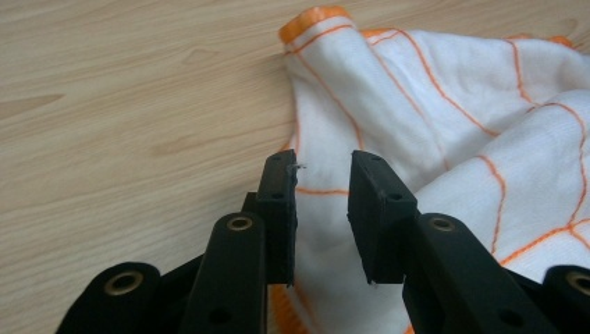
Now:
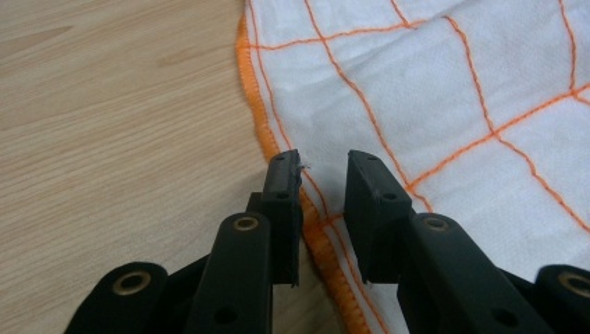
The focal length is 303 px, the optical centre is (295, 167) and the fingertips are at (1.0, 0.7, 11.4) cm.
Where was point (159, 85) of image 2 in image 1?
[151, 179]
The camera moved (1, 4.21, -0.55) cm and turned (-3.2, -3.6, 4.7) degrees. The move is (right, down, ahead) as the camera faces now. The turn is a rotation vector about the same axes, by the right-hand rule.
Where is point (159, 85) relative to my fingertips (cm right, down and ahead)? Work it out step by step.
Same point in image 1: (151, 179)
Lens distortion: small
With the camera's turn undone = (151, 179) rotated by (3.2, 3.6, -4.7) degrees = (175, 173)
Disparity in y = 173 - 85 = 88 px
Pixels from centre = 173 - 167 = 6 px
Depth = (focal length * move down - pixels from centre * move ahead) / disparity = (303 * 4.21 - 6 * (-0.55)) / 88 = (1275.63 - (-3.3)) / 88 = 1278.93 / 88 = 14.5 cm
Right of the camera = (x - centre x) * depth / focal length = (159 - 295) * 14.5 / 303 = -6.5 cm
Down from the camera = (y - centre y) * depth / focal length = (85 - 167) * 14.5 / 303 = -3.9 cm
Offset = (right, down, depth) - fingertips = (-6.5, -3.9, 14.5) - (1.0, 0.7, 11.4) = (-7.5, -4.6, 3.1) cm
If I closed now, would that point be between the fingertips? no
